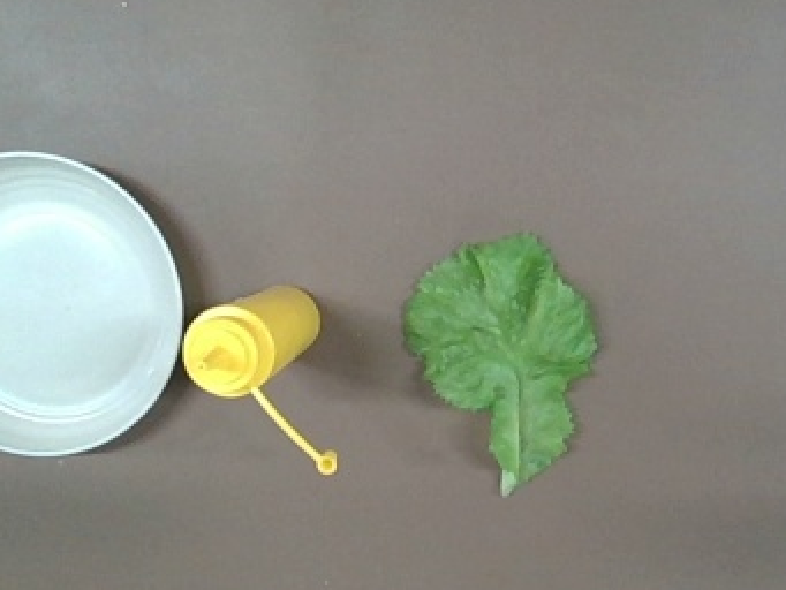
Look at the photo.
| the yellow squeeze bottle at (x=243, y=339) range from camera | 444 mm. |
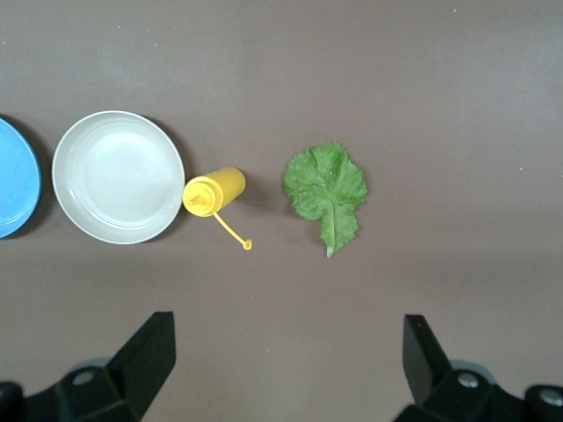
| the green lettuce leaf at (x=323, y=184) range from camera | 573 mm. |
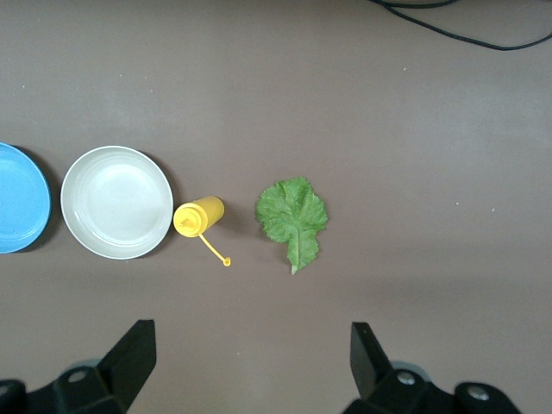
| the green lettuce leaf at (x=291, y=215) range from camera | 578 mm. |
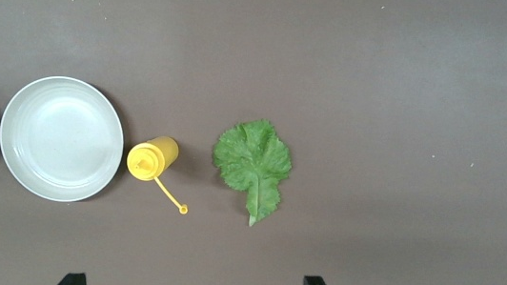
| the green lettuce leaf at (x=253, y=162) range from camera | 585 mm. |
